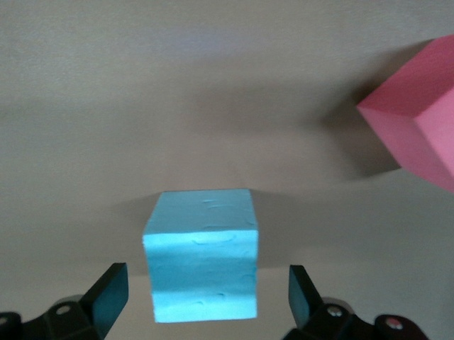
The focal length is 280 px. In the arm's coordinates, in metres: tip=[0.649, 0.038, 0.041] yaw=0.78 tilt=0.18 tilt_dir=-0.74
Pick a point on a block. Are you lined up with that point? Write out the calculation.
Block: pixel (202, 255)
Spot straight below the gripper: (210, 270)
Gap right in the image ~ -0.004 m
Gap up in the image ~ 0.019 m
Image right, in the arm's axes = (cos(yaw), sin(yaw)) = (cos(0.78), sin(0.78)) = (0.711, 0.703)
Image up, in the arm's axes = (-sin(yaw), cos(yaw)) = (-0.703, 0.711)
Move = gap right * image right + gap up * image up = -0.004 * (0.711, 0.703) + 0.019 * (-0.703, 0.711) = (-0.016, 0.011) m
Goal = tip + move = (0.649, 0.038) + (-0.016, 0.011) = (0.633, 0.049) m
Distance to move = sqrt((-0.016)**2 + 0.011**2) = 0.019 m
Lined up (within 0.02 m)? 0.019 < 0.02, so yes
